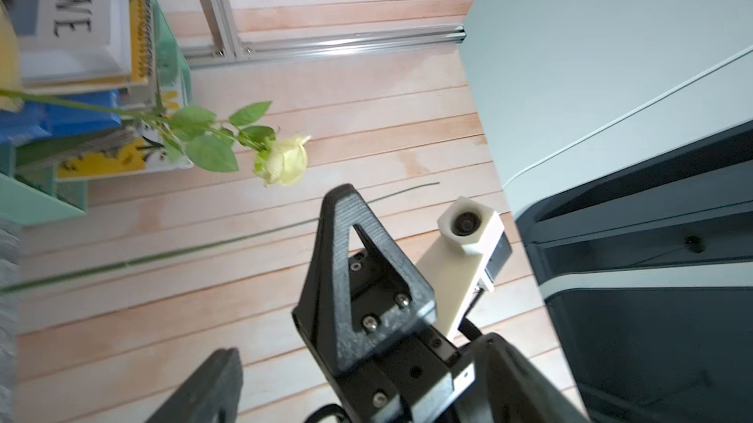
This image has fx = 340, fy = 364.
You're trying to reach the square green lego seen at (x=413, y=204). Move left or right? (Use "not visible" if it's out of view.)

not visible

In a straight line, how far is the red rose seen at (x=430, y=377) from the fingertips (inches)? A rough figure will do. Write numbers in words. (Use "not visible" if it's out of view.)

not visible

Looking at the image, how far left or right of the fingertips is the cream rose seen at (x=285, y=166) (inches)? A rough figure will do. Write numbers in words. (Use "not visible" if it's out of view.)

Left: four inches

